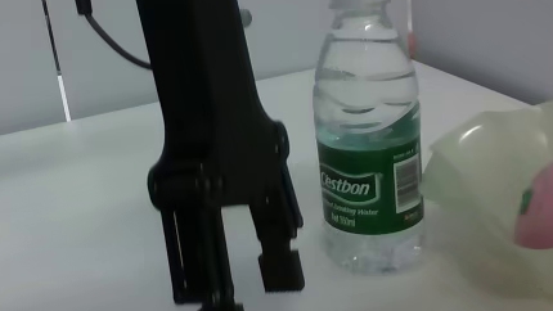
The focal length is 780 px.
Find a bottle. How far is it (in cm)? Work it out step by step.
Position in the image: (368, 112)
Edges: (316, 123), (418, 116)
Span in the image = sqrt((418 - 316)**2 + (123 - 116)**2) = 102 px
Actual span ~ 5.7 cm
Depth = focal length * actual span / span in the image = 780 * 5.7 / 102 = 43.6 cm
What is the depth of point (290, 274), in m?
0.387
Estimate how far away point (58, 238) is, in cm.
57.7
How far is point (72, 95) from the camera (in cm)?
85.3
